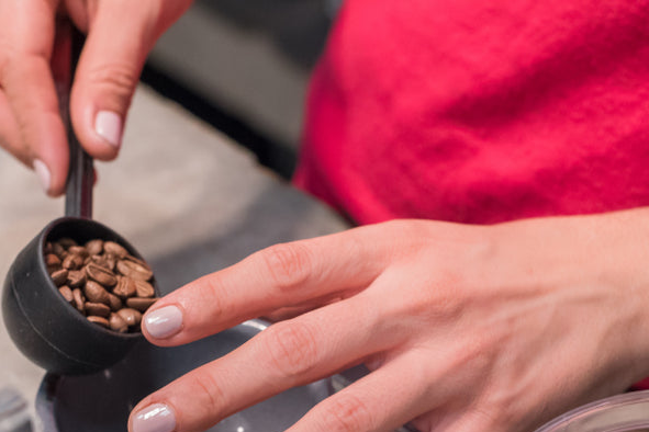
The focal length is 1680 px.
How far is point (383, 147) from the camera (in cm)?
66.9
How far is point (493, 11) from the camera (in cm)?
61.0
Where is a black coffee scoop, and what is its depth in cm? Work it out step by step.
Pixel: (43, 295)
Edges: (59, 373), (74, 27)
Apparent size = √((74 - 59)² + (373 - 27)²) = 346 px
Real size ≈ 10.6 cm
Depth = focal length × real size / apparent size = 1680 × 10.6 / 346 = 51.5 cm
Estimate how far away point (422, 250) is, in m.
0.524
